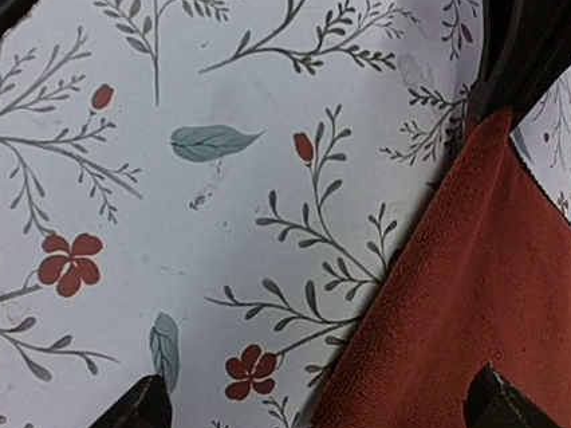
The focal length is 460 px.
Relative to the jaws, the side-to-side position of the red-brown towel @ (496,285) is seventy-nine millimetres to the right.
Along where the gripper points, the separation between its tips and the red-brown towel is eighty-one millimetres.
